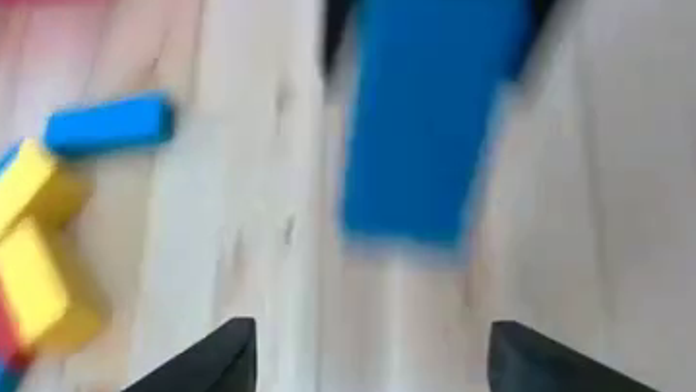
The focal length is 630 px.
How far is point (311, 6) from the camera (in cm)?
34.8
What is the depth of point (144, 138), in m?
0.339
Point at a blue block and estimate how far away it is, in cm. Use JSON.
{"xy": [421, 101], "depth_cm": 12.3}
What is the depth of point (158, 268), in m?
0.322
